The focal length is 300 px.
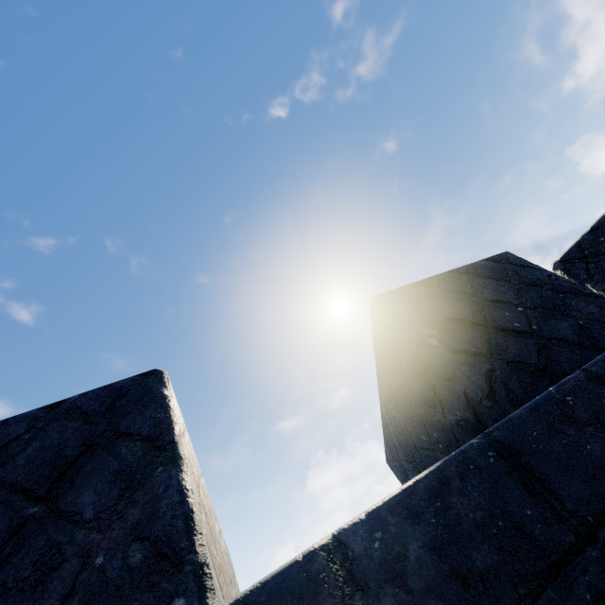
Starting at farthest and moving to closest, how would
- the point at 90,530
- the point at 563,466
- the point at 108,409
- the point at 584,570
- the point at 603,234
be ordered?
the point at 603,234 → the point at 108,409 → the point at 90,530 → the point at 563,466 → the point at 584,570

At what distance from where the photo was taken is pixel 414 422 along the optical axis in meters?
1.79

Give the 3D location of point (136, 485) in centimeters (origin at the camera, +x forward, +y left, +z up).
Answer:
(101, 55, -61)

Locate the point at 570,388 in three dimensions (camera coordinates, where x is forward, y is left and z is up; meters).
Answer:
(1.01, -0.89, -0.29)

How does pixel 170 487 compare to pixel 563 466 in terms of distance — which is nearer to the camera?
pixel 563 466

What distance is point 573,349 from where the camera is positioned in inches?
60.4

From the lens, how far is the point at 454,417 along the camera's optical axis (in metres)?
1.49

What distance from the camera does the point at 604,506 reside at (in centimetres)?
74

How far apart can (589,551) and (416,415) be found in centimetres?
110

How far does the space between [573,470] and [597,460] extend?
89mm

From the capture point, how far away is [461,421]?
1456mm

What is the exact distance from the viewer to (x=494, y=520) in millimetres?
710

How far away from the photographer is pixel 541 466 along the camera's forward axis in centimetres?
81

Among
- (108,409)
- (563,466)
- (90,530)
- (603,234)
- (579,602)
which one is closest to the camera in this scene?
(579,602)

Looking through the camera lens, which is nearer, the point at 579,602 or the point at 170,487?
the point at 579,602

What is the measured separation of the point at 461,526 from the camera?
0.70 m

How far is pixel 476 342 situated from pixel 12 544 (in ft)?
6.34

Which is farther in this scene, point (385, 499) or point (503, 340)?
point (503, 340)

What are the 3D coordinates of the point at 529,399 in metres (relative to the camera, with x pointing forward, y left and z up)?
(1.30, -0.97, -0.42)

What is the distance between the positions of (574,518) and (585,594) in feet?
0.49

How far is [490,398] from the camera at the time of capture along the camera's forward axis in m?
1.31

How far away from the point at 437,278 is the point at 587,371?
3.42 feet

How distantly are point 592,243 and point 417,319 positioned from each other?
2489 millimetres
